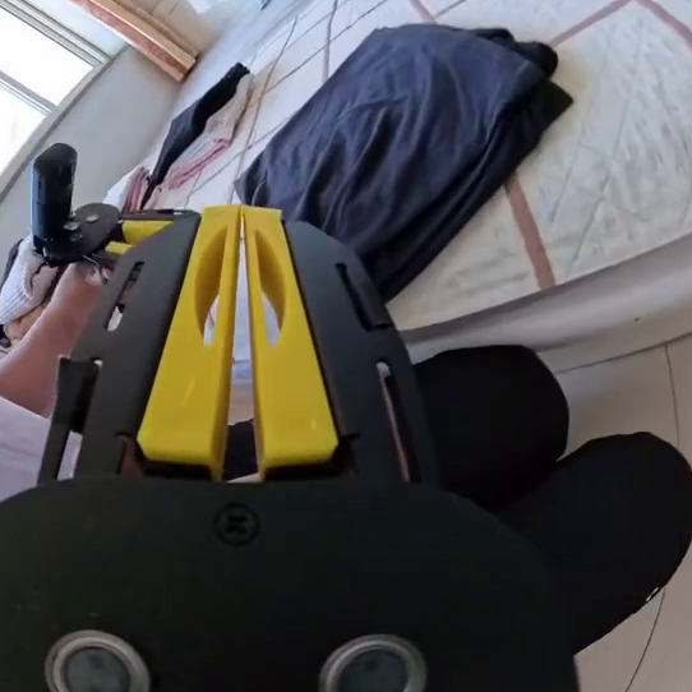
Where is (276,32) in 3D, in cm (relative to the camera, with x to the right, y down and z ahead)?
(-15.9, -96.9, 82.2)

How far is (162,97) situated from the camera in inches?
63.61

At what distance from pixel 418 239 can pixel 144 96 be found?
2239 millimetres

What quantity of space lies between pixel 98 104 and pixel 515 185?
221.7 cm

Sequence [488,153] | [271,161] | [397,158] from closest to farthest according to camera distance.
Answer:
[488,153], [397,158], [271,161]

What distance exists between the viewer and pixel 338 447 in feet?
0.231

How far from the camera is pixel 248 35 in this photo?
1123 millimetres

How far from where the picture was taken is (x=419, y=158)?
0.269 metres

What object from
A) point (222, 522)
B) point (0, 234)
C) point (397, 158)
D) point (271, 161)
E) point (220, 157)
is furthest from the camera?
point (0, 234)

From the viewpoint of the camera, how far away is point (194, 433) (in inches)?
2.46

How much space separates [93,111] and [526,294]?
7.245 ft

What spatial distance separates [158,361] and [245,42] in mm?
1596

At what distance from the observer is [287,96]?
53.4 centimetres

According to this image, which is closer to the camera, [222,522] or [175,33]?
[222,522]

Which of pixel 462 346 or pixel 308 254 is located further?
pixel 462 346

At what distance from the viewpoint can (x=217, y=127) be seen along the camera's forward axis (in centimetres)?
60.1

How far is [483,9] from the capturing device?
0.920ft

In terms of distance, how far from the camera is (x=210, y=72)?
127.1 cm

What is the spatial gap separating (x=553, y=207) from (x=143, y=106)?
2.247 m

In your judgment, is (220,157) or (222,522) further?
(220,157)

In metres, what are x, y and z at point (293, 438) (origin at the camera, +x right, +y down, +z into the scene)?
(-0.009, 0.017, 0.067)

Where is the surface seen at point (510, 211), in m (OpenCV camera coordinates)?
(0.121, -0.087, 0.236)

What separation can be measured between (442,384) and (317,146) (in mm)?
296
